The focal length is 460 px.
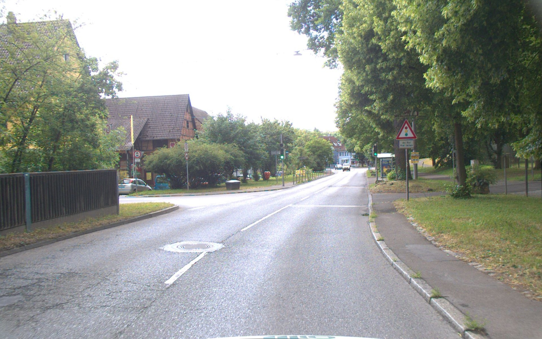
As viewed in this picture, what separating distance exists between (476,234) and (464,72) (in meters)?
3.06

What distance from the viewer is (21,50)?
11.9 m

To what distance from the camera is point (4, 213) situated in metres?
8.38

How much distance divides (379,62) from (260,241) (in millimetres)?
7658

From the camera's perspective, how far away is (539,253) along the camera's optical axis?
7.06m

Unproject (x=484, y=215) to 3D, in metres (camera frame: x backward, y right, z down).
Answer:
(-11.77, 5.40, 1.19)

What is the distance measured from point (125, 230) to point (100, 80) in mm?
7011

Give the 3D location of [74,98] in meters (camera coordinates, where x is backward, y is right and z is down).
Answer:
(-14.85, -6.56, -2.12)

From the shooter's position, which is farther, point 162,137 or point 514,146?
point 162,137

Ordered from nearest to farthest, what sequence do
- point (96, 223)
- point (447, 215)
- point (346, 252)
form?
point (346, 252) → point (96, 223) → point (447, 215)

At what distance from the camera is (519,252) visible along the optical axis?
7.07 meters

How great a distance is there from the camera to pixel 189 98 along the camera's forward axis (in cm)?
6011

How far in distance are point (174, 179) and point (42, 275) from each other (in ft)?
106

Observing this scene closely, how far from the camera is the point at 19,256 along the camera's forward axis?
7.84m

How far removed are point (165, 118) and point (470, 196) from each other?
4571 cm

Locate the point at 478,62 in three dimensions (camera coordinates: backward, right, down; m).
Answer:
(-7.61, 3.39, -1.66)

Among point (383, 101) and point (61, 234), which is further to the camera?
point (383, 101)

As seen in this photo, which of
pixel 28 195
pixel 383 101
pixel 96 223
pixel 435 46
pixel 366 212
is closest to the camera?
pixel 435 46

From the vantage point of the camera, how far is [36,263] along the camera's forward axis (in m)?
7.25

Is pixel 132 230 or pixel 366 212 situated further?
pixel 366 212

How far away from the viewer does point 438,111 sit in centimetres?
1604

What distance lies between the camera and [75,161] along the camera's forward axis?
16.1 metres

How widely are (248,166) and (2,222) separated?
1580 inches
